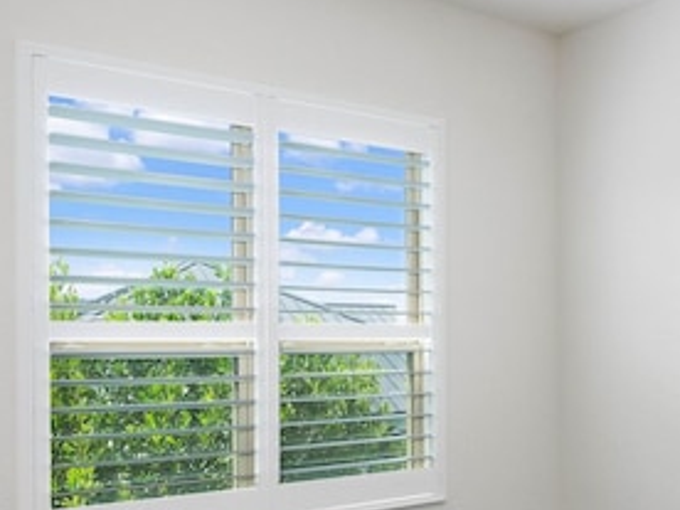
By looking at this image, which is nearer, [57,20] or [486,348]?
[57,20]

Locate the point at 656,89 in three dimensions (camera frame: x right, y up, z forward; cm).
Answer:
(147, 77, 417)

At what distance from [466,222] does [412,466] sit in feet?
3.85

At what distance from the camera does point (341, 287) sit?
3.93 metres

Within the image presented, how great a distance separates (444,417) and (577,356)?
32.4 inches

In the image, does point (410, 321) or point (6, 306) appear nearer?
point (6, 306)

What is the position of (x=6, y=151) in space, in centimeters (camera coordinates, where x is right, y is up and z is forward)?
(-109, 33, 330)

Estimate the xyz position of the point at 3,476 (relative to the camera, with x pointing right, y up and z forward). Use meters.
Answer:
(-1.10, -0.75, 3.18)

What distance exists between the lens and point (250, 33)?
3814mm

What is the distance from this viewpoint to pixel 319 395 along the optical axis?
151 inches

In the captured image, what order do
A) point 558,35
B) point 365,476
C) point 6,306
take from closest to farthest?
1. point 6,306
2. point 365,476
3. point 558,35

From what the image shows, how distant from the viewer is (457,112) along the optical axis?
435 centimetres

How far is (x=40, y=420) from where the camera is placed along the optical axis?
324 centimetres

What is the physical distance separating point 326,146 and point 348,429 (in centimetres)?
120

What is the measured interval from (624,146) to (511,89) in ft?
2.08

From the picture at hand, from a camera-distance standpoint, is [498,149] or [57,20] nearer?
[57,20]

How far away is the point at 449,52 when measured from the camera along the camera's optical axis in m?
4.35

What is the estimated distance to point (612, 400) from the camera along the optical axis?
4.24 metres

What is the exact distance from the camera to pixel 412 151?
420cm

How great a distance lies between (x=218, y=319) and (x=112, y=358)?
16.7 inches

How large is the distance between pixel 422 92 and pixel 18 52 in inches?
66.7

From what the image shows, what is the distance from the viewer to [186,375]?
3521 mm

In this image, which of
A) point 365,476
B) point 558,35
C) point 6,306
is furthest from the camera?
point 558,35
